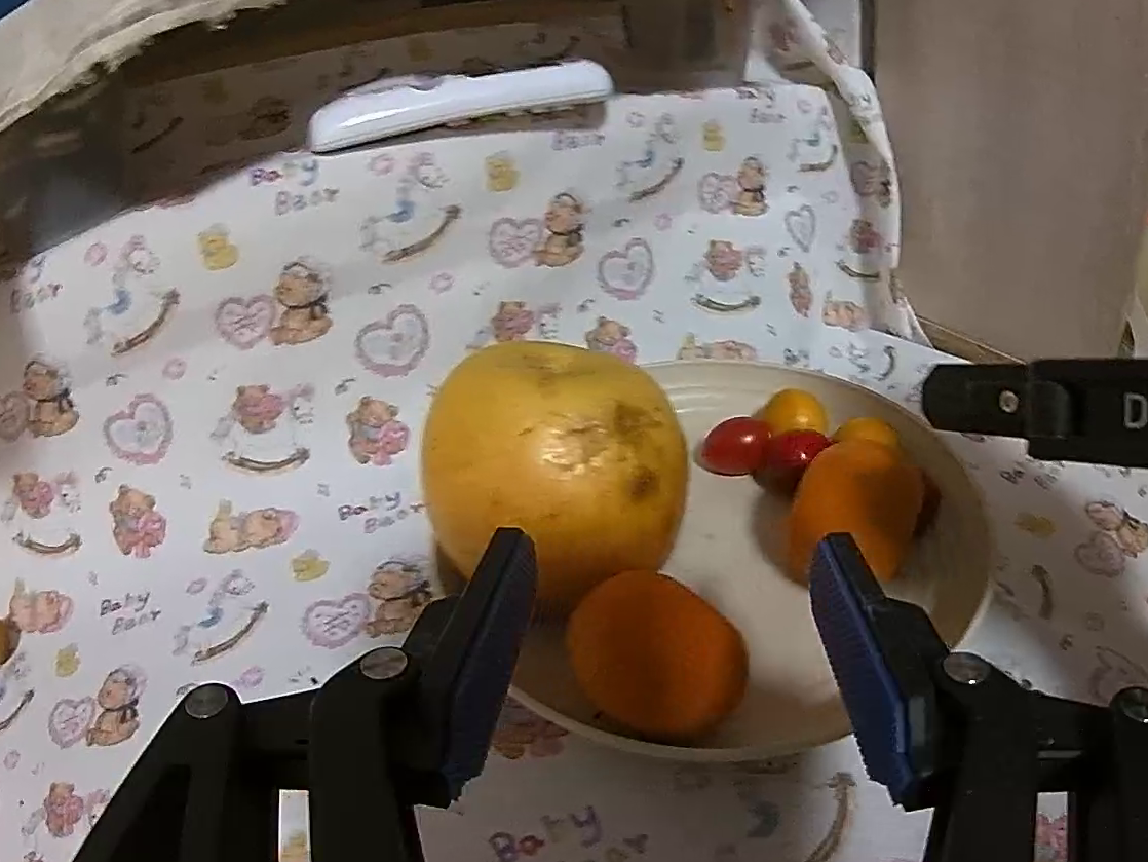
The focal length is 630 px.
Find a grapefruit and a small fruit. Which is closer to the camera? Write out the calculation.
Grapefruit: pixel (557, 442), depth: about 16.3 cm
Small fruit: pixel (733, 452), depth: about 25.2 cm
Compare the depths: 16.3 < 25.2
Closer to the camera: grapefruit
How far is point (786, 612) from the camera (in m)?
0.193
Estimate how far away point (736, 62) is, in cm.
34.5
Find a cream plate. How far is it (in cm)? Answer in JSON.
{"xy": [728, 554], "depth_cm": 21.8}
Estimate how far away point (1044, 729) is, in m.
0.063
